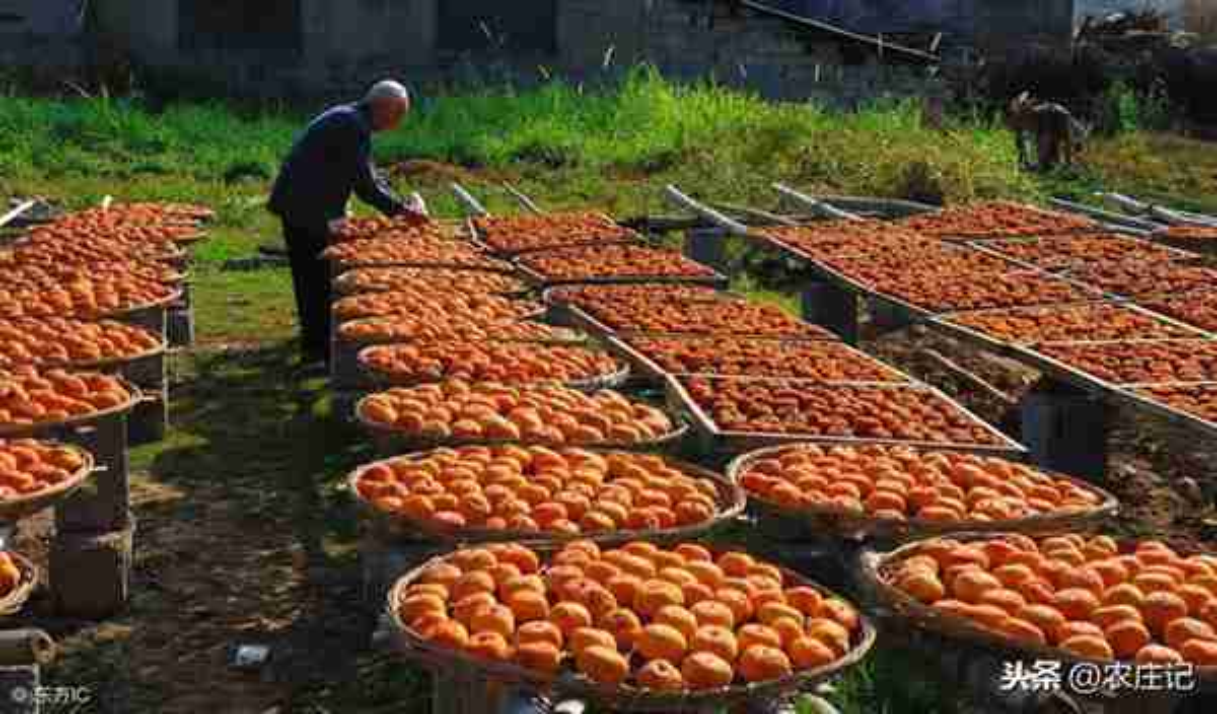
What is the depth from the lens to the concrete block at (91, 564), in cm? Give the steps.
Edges: (91, 534), (91, 618)
Real size across the line of sight ≈ 27.9 cm
Size in the image = 618 - 534 = 84 px
Focal length ≈ 1730 px
Distance from the camera = focal length · real size / size in the image = 1730 · 27.9 / 84 = 574.6 cm
